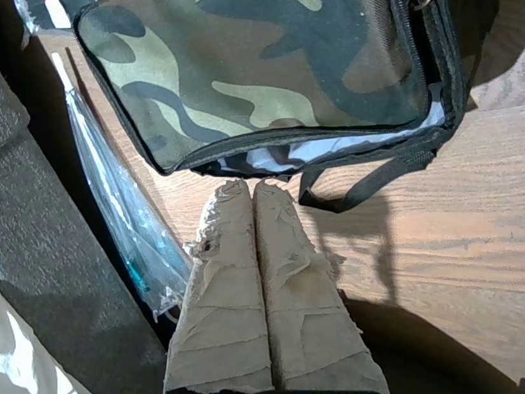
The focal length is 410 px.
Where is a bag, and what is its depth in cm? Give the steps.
Position in the image: (268, 83)
Edges: (110, 101), (465, 101)
Apparent span = 465 - 110 = 355 px
True span ≈ 32.6 cm
Distance = focal length * true span / apparent span = 410 * 32.6 / 355 = 37.7 cm
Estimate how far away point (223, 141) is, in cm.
42.8
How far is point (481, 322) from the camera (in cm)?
58.9
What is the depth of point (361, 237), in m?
0.611
